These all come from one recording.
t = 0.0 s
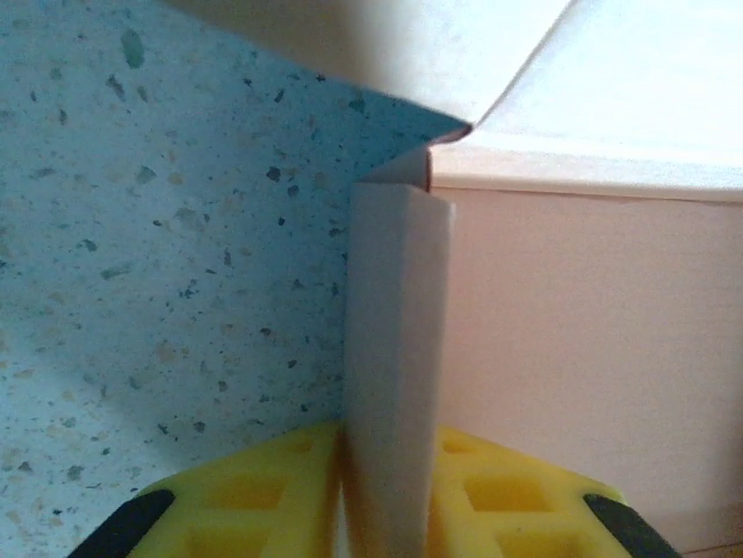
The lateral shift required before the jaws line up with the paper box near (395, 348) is 0.2 centimeters to the right.
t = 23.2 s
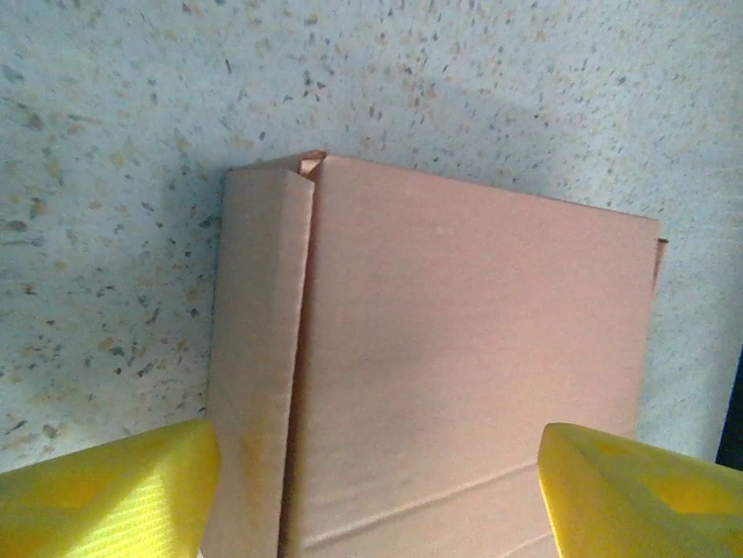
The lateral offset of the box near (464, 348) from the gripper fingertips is 2.2 centimeters to the right.
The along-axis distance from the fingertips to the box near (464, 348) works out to 2.8 centimeters.
